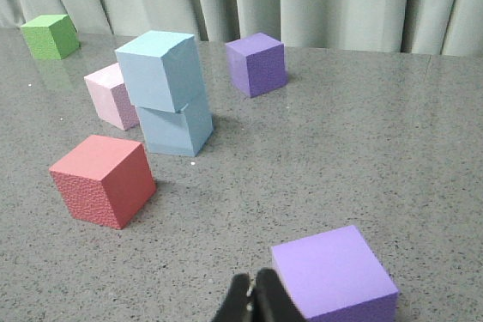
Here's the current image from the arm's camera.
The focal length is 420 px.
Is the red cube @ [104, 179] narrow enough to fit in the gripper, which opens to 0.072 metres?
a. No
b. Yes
a. No

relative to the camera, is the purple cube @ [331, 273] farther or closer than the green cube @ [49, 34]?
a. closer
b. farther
a. closer

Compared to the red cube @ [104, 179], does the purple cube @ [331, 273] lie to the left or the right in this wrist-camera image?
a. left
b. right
b. right

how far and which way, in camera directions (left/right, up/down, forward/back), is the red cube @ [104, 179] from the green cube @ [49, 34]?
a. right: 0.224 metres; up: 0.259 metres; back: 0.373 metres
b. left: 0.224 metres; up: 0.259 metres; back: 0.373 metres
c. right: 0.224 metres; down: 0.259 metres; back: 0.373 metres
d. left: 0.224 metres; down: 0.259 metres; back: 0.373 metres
c. right: 0.224 metres; down: 0.259 metres; back: 0.373 metres

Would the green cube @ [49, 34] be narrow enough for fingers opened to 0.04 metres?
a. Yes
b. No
b. No

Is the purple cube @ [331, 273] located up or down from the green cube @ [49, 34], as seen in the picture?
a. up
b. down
b. down

